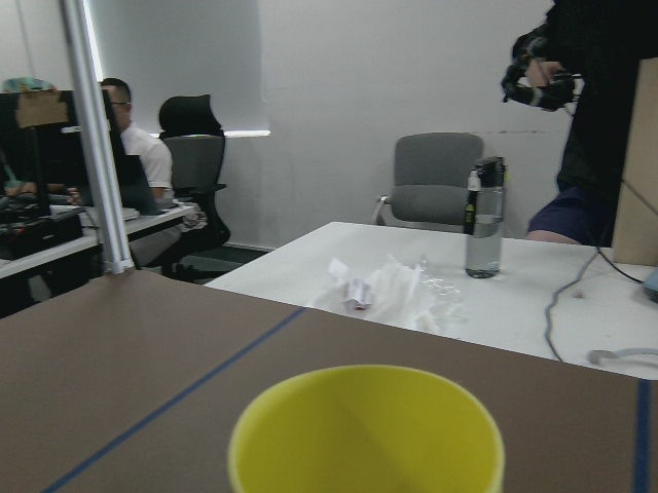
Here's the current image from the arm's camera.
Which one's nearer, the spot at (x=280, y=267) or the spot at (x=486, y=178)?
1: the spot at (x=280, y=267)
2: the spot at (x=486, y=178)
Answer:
2
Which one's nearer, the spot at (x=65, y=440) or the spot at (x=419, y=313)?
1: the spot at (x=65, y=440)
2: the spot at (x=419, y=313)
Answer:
1
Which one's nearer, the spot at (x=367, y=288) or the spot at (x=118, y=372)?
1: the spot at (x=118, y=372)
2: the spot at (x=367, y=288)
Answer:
1
